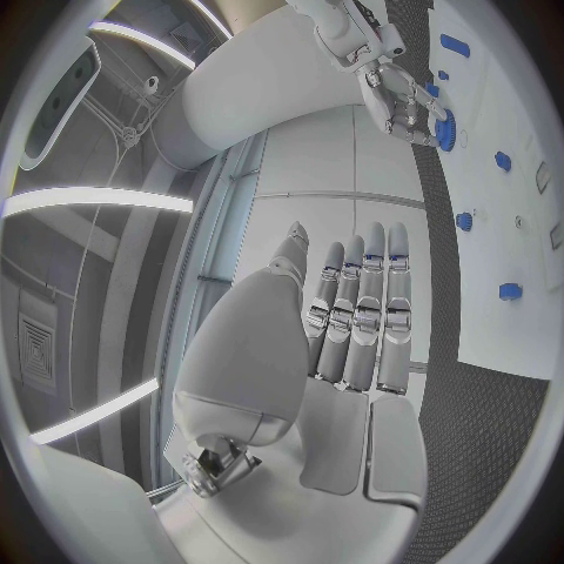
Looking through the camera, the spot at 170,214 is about 1.64 metres away.
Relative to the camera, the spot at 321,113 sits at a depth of 1.29 metres.
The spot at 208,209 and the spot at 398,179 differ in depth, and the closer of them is the spot at 398,179.
